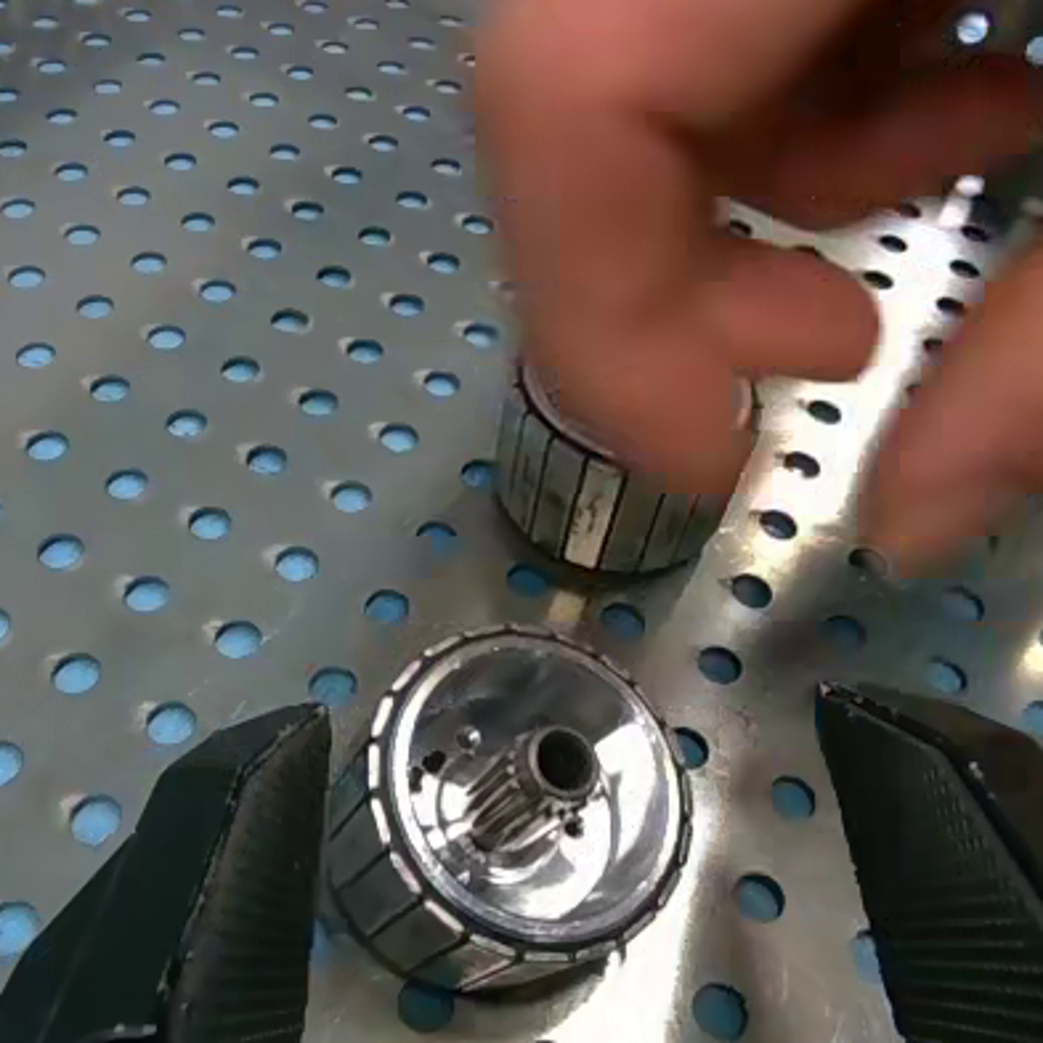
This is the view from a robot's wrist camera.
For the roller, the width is 3.6 cm.
